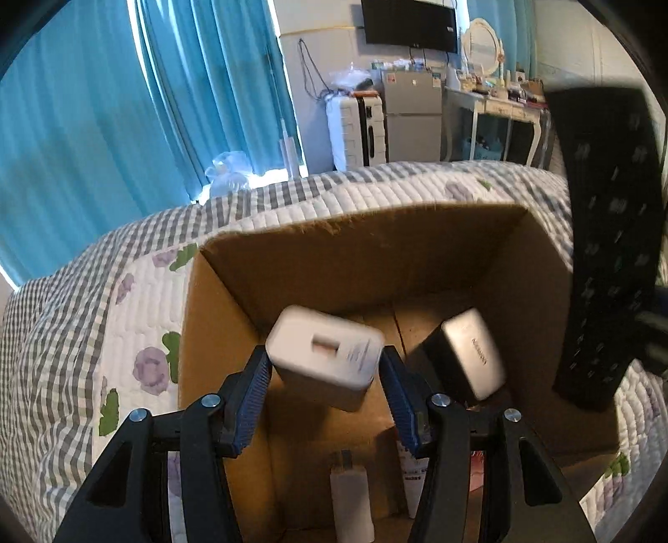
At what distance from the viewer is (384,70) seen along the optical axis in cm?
106.6

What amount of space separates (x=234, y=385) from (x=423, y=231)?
133mm

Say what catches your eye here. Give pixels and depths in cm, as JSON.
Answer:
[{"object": "cardboard box", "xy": [234, 326], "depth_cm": 15.5}, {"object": "small white plug", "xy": [349, 497], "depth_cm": 11.1}, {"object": "white charger", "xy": [326, 357], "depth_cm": 10.0}, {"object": "black adapter", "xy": [464, 359], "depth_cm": 15.2}]

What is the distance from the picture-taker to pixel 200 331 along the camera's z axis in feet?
0.361

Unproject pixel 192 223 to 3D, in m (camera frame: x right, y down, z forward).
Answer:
(-0.183, -0.087, 0.319)

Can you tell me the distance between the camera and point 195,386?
94mm

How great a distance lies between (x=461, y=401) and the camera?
152 mm

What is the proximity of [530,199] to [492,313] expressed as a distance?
0.796 feet

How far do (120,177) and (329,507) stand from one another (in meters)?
1.449

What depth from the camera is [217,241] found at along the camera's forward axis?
0.124 m

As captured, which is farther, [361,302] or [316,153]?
[316,153]

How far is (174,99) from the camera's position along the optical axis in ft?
4.091

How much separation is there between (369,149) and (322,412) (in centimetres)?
157.1

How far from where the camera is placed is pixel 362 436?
6.40 inches

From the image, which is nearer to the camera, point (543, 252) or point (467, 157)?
point (543, 252)

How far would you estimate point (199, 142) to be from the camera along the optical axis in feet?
5.144

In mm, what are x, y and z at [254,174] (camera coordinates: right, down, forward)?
(-546, -886, 1854)

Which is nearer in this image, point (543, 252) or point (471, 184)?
point (543, 252)
